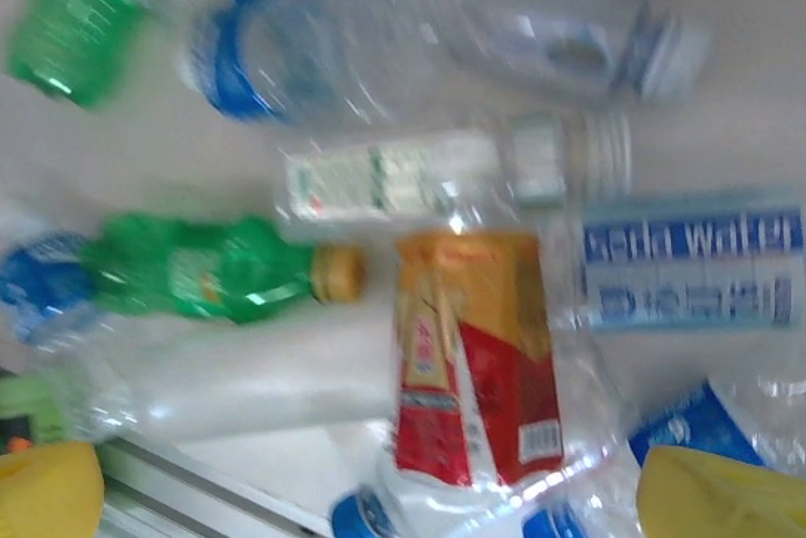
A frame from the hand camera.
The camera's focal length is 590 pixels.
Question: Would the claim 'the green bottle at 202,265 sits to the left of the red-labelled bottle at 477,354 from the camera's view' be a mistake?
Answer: no

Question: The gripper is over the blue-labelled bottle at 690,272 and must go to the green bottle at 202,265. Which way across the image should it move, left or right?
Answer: left

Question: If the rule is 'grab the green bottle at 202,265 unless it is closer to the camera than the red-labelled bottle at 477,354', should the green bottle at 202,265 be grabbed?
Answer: yes

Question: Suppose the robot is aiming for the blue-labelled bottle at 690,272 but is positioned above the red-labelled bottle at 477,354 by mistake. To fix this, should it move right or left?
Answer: right

